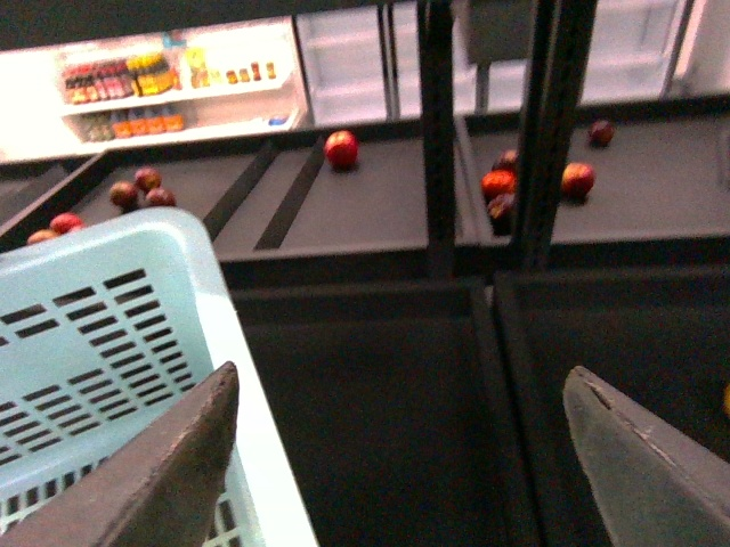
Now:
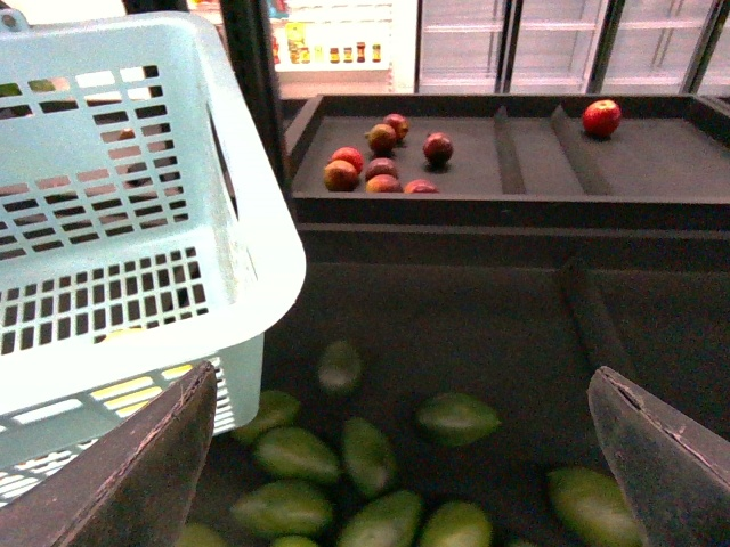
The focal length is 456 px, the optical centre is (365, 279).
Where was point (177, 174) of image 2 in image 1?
[181, 354]
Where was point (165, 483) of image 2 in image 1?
on the gripper
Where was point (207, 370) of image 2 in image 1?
on the gripper
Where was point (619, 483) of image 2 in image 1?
on the gripper
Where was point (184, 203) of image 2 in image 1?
[192, 374]
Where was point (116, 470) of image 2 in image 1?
on the gripper
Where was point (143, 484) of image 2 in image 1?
on the gripper
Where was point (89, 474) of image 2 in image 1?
on the gripper
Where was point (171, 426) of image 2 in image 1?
on the gripper
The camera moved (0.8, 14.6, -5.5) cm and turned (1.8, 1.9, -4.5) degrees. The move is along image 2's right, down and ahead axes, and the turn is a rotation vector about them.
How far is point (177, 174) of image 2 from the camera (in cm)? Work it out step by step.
In image 1: (181, 354)
Lens distortion: small
Without the rotation = (181, 354) rotated by (-1.8, -1.9, 4.5) degrees = (156, 354)
Disparity in y = 354 - 174 = 180 px
Pixels from centre = 354 - 279 = 75 px
Depth = (focal length × move down - pixels from centre × move ahead) / disparity = (456 × 14.6 - 75 × (-5.5)) / 180 = (6657.6 - (-412.5)) / 180 = 7070.1 / 180 = 39.3 cm
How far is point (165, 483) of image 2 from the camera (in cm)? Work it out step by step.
In image 1: it moves with the camera, so can't triangulate
Depth by eye ≈ 7.9 cm
